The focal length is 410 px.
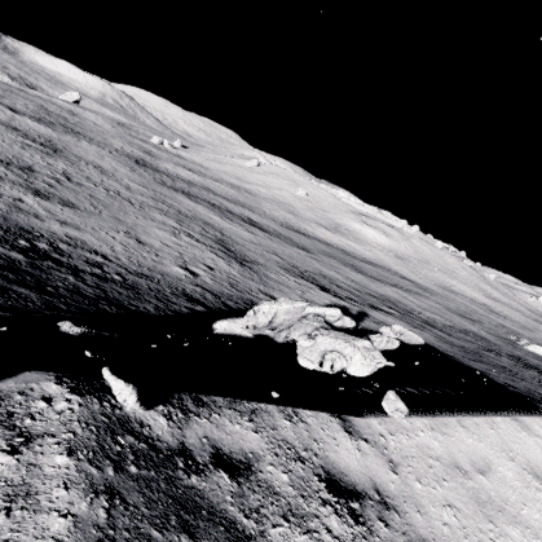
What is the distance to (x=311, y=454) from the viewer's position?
4.75 metres

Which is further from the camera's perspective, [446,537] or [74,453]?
[446,537]

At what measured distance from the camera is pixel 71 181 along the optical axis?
37.2 m

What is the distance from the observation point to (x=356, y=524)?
427cm

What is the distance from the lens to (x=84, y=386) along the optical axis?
157 inches

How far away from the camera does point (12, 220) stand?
75.1 feet

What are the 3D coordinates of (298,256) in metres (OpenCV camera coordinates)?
(3.44, -1.89, 50.48)

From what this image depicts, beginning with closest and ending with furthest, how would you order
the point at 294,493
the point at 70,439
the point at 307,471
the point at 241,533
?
the point at 70,439
the point at 241,533
the point at 294,493
the point at 307,471

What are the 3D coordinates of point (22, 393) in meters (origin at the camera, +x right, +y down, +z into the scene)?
(-2.09, 1.02, 3.75)

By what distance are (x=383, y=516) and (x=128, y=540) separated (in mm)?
2791

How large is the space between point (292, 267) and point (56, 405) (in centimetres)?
3986

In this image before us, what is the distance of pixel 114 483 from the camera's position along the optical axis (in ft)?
10.7

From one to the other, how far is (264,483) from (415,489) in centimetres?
221

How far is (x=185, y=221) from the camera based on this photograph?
41703 millimetres

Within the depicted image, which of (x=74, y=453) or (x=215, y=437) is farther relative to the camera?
(x=215, y=437)

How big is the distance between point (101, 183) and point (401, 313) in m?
33.8

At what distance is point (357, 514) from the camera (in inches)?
173

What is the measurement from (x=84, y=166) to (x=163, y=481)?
49.2 metres

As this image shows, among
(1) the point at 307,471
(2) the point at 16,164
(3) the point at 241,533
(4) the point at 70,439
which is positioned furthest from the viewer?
(2) the point at 16,164

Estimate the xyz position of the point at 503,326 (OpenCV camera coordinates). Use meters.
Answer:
(42.77, 10.03, 74.00)

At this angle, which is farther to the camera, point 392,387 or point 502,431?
point 392,387

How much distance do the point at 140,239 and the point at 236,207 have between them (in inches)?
1620

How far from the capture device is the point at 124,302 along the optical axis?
1721 centimetres
